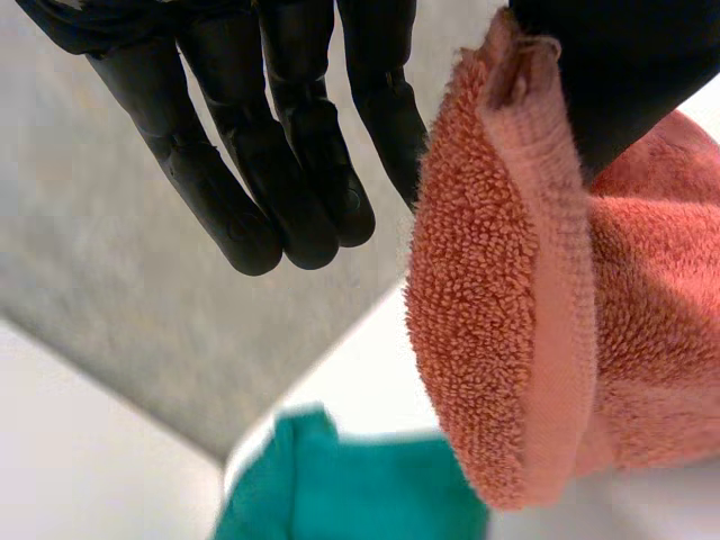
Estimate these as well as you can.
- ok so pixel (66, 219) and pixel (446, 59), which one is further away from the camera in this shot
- pixel (446, 59)
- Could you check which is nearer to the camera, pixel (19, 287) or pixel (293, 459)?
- pixel (293, 459)
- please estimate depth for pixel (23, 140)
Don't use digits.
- four hundred sixty-one millimetres
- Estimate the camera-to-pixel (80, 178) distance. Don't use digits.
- four hundred eighty-nine millimetres
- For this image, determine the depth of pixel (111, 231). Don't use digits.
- five hundred sixteen millimetres
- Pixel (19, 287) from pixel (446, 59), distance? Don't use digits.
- five hundred ninety millimetres
